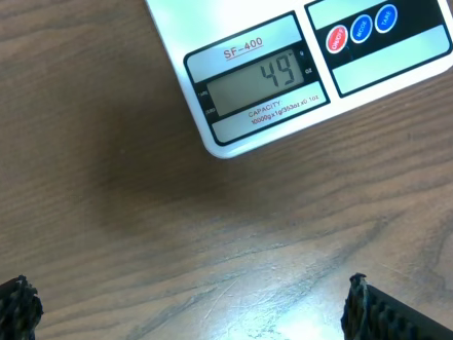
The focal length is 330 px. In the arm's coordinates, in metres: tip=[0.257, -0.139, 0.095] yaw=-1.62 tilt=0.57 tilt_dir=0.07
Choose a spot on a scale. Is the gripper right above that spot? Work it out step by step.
Scale: pixel (284, 62)
Where the gripper would land: (201, 260)
Offset right in the image ≈ 0.045 m
Offset up in the image ≈ 0.111 m
Image right, in the arm's axes = (cos(yaw), sin(yaw)) = (cos(-1.62), sin(-1.62)) = (-0.049, -0.999)
Image up, in the arm's axes = (-sin(yaw), cos(yaw)) = (0.999, -0.049)
Move = offset right × image right + offset up × image up = 0.045 × (-0.049, -0.999) + 0.111 × (0.999, -0.049) = (0.109, -0.050) m
Goal = tip + move = (0.257, -0.139) + (0.109, -0.050) = (0.366, -0.189) m
Length of the move = √(0.109² + (-0.050)²) = 0.120 m
Lined up (within 0.02 m)? 0.120 ≥ 0.02, so no
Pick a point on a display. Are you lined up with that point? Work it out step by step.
Display: pixel (267, 77)
Where the gripper would land: (201, 260)
Offset right in the image ≈ 0.036 m
Offset up in the image ≈ 0.103 m
Image right, in the arm's axes = (cos(yaw), sin(yaw)) = (cos(-1.62), sin(-1.62)) = (-0.049, -0.999)
Image up, in the arm's axes = (-sin(yaw), cos(yaw)) = (0.999, -0.049)
Move = offset right × image right + offset up × image up = 0.036 × (-0.049, -0.999) + 0.103 × (0.999, -0.049) = (0.101, -0.041) m
Goal = tip + move = (0.257, -0.139) + (0.101, -0.041) = (0.358, -0.180) m
Length of the move = √(0.101² + (-0.041)²) = 0.109 m
Lined up (within 0.02 m)? 0.109 ≥ 0.02, so no
